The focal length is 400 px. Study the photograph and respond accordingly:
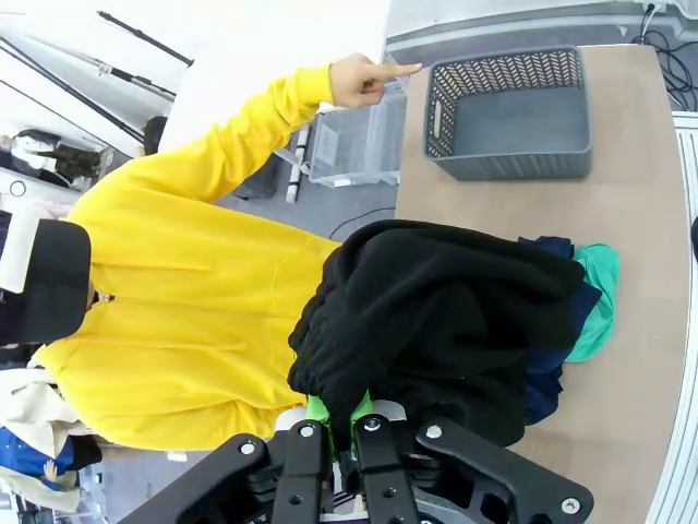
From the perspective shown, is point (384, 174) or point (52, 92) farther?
point (52, 92)

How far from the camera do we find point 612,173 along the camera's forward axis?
0.588 m

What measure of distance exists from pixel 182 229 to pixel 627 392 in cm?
79.9

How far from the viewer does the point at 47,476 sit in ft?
5.006

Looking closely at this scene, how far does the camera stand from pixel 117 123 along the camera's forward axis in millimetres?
2993

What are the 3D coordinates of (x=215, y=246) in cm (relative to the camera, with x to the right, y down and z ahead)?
(-22.7, -3.4, 65.7)

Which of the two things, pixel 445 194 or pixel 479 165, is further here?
pixel 445 194

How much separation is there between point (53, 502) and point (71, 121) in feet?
11.643

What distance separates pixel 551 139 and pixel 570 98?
10.4cm

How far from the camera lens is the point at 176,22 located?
204.6 cm

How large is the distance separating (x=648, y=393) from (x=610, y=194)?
1.155 feet

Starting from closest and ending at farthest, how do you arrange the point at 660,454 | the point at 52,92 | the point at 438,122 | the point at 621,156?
the point at 660,454, the point at 621,156, the point at 438,122, the point at 52,92

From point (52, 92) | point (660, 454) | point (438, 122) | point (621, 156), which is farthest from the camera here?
point (52, 92)

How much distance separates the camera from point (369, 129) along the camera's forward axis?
6.282 ft

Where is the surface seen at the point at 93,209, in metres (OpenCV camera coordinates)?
(-0.418, -0.094, 0.555)

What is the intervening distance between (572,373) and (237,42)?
64.96 inches

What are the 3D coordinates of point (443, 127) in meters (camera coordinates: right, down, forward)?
(0.194, -0.279, 0.746)

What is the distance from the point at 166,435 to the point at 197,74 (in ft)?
5.189

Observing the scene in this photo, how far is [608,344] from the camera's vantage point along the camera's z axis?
55.3 centimetres

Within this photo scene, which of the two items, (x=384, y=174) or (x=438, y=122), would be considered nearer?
(x=438, y=122)

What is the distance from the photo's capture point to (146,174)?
2.055 feet

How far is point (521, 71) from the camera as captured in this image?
25.65 inches

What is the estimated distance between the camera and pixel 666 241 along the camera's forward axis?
0.514m
